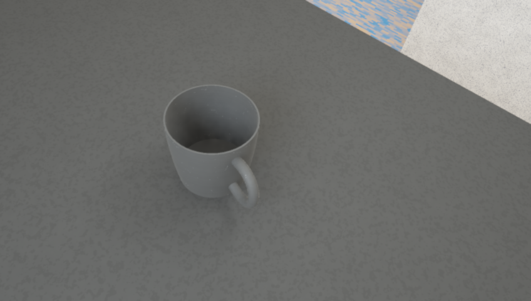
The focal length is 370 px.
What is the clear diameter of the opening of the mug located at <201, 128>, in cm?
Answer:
8.6
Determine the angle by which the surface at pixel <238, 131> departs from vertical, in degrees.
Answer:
6
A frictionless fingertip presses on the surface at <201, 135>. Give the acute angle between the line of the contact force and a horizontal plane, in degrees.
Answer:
8
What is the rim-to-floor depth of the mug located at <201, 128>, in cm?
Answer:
7.6
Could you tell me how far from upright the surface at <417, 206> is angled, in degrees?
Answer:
90
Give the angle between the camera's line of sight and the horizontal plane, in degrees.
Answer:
51
